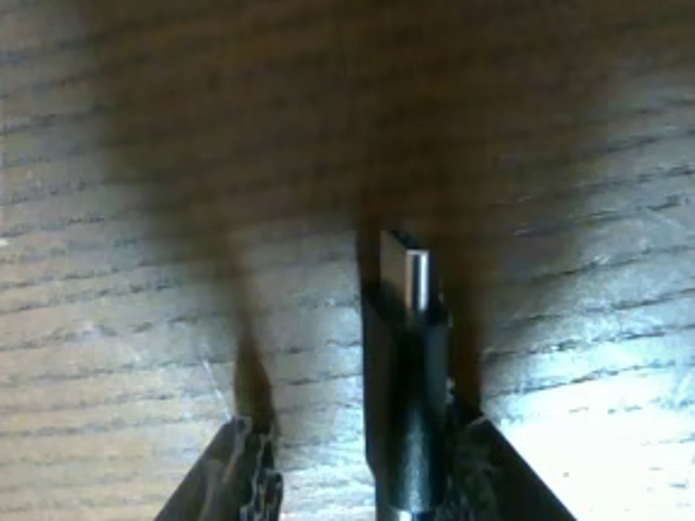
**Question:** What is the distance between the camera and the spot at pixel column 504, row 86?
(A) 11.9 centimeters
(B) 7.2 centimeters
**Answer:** B

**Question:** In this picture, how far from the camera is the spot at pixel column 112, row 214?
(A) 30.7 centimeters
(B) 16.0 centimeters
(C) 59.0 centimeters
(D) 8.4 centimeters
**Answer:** D

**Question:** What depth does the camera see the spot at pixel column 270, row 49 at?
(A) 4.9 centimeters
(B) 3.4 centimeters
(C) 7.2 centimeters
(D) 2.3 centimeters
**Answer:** C

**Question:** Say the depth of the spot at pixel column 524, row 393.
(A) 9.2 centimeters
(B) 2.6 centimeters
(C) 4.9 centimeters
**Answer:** A

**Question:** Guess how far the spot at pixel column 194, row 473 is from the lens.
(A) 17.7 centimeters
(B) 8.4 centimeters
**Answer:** B

